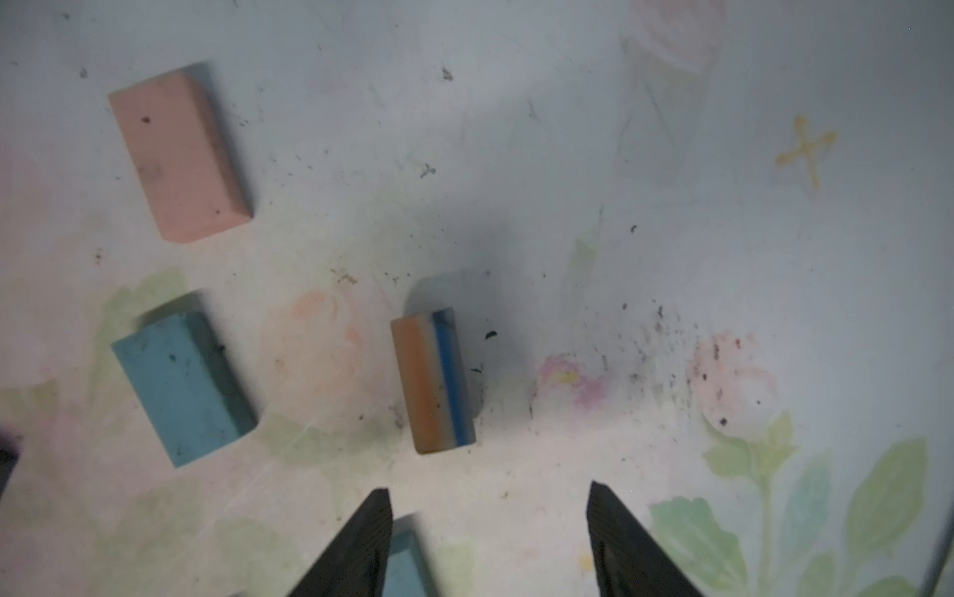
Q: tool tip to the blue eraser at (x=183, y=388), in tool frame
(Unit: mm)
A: 101 millimeters left / 15 millimeters up / 26 millimeters forward.
